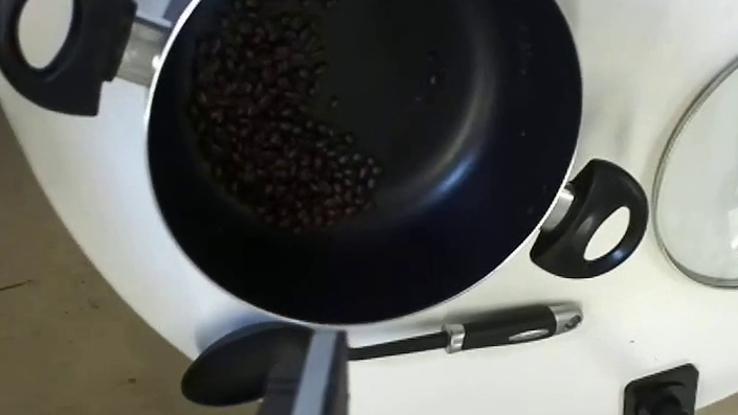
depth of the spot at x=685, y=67 58.2 centimeters, roughly.
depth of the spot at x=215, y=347 60.0 centimeters, roughly.
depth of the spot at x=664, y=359 77.2 centimeters, roughly.
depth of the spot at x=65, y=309 152.0 centimeters, roughly.
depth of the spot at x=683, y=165 62.9 centimeters, roughly.
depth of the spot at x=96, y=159 51.5 centimeters, roughly.
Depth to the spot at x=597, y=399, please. 78.2 centimeters.
